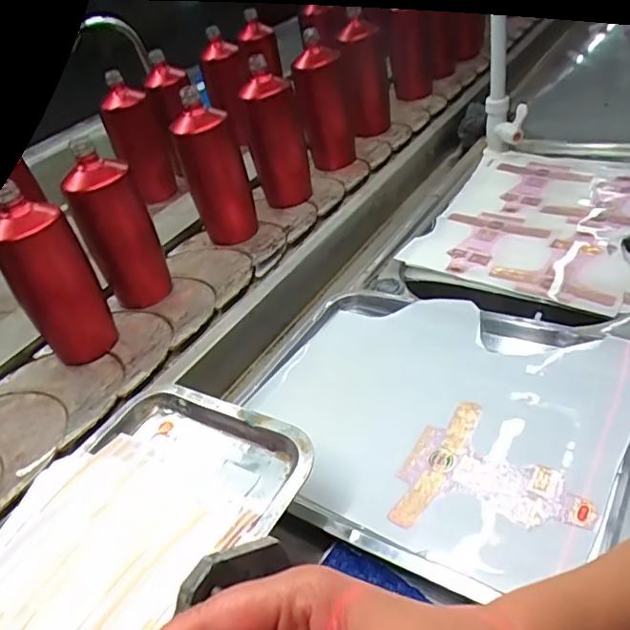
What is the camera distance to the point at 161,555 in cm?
39.6

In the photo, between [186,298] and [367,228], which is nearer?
[186,298]

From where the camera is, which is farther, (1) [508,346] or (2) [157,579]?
(1) [508,346]

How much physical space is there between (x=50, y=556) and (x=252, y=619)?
28.4cm

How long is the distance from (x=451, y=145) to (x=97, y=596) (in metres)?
0.931

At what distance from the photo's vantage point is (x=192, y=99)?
737mm

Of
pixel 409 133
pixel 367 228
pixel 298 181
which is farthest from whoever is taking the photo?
pixel 409 133

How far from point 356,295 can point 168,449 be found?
28.6 centimetres

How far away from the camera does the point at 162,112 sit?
0.988 m

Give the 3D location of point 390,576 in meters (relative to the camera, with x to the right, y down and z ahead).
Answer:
(0.054, 0.185, 0.397)

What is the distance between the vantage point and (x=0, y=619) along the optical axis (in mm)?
380

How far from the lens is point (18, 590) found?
0.395 meters

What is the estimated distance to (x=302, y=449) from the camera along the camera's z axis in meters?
0.428

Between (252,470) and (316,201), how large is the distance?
54.6 centimetres

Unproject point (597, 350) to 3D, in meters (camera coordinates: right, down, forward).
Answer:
(0.255, 0.032, 0.507)

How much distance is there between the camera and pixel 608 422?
1.527 feet

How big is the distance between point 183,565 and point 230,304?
0.371 metres

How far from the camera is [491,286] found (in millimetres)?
657

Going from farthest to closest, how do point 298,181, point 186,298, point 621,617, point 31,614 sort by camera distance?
point 298,181, point 186,298, point 31,614, point 621,617

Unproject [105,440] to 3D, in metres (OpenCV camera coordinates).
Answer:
(-0.184, 0.110, 0.493)

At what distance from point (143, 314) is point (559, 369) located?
1.598 feet

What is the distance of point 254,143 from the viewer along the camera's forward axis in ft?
2.893

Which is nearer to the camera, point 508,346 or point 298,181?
point 508,346
